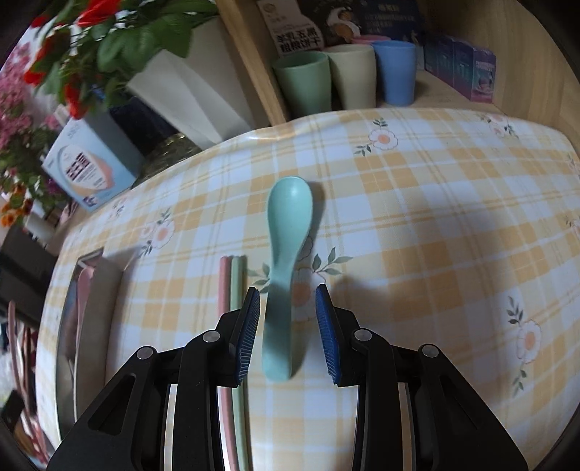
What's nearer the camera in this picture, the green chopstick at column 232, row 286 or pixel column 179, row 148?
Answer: The nearer one is the green chopstick at column 232, row 286.
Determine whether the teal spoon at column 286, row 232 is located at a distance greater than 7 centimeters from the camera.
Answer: yes
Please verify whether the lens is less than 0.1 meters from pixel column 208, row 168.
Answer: no
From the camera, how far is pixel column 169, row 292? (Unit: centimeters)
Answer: It's 18.0 centimeters away.
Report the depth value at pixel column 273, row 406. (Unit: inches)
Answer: It's about 4.3 inches away.
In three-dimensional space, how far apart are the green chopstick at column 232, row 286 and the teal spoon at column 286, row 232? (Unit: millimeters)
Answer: Best guess: 57 millimeters.
